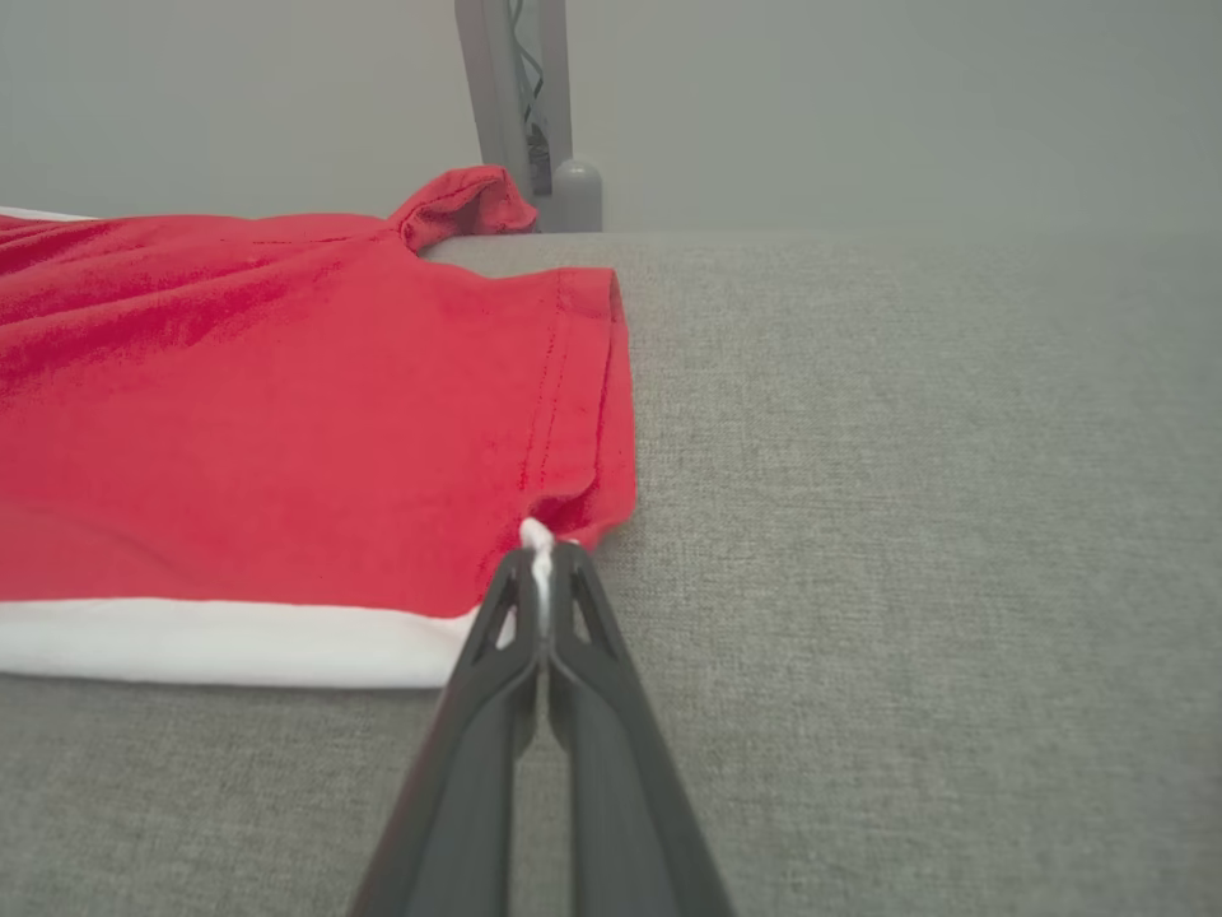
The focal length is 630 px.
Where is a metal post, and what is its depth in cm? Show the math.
Position in the image: (507, 102)
Opposite edges: (475, 125), (571, 107)
Size in pixels = sqrt((571 - 475)^2 + (125 - 107)^2) = 98 px
Physical size ≈ 7.0 cm
Distance from the camera = focal length * physical size / size in pixels = 630 * 7.0 / 98 = 45.0 cm
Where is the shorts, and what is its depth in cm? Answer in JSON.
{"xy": [231, 408], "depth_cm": 18.0}
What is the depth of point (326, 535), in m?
0.154
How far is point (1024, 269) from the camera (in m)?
0.192
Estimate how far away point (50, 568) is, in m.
0.152
